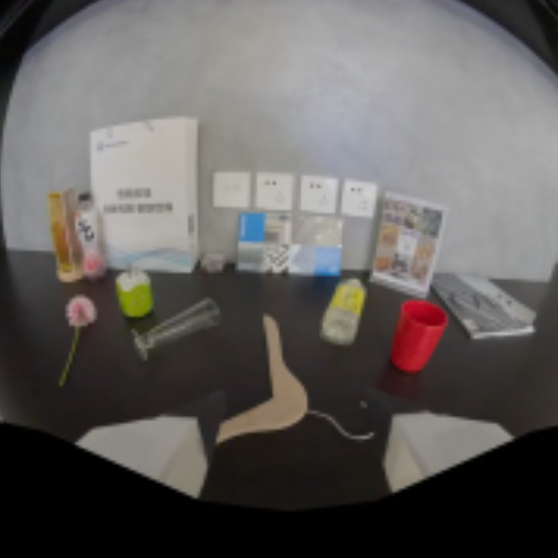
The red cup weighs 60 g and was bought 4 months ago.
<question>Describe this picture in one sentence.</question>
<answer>A dark table against a grey wall holds a mix of everyday items, including a clothes hanger, a cup, a flower, bottles and printed materials, with two pale gripper parts at the bottom edge.</answer>
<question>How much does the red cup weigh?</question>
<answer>The red cup weighs 60 g.</answer>
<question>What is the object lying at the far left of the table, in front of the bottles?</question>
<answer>It is a pink flower on a green stem.</answer>
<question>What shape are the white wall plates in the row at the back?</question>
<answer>Square</answer>
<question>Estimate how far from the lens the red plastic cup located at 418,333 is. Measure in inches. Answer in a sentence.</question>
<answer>The depth of the red plastic cup located at 418,333 is 12.9 in.</answer>
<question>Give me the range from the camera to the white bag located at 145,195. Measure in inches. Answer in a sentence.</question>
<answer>The white bag located at 145,195 has a depth from the camera of 20.9 in.</answer>
